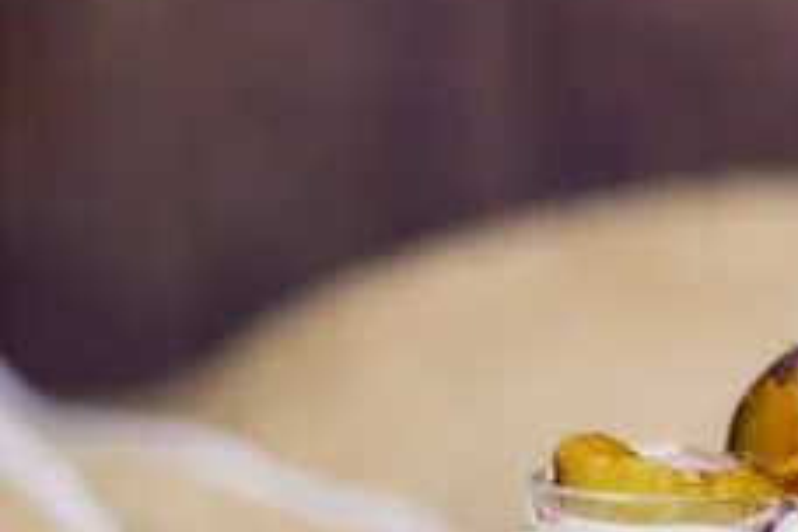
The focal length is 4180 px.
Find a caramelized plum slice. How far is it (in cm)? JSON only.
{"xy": [656, 481], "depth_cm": 56.8}
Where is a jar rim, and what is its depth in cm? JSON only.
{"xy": [729, 505], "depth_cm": 56.3}
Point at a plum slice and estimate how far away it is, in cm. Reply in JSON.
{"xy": [785, 414], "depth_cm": 58.0}
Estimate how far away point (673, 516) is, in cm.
56.6
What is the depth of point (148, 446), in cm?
76.2
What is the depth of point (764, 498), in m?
0.564
